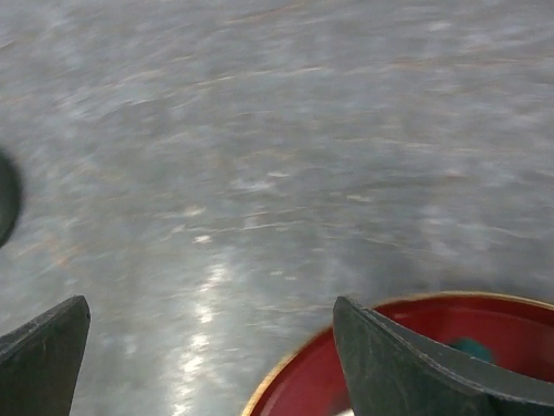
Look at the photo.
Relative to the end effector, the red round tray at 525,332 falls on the right.
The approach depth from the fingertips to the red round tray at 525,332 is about 5cm.
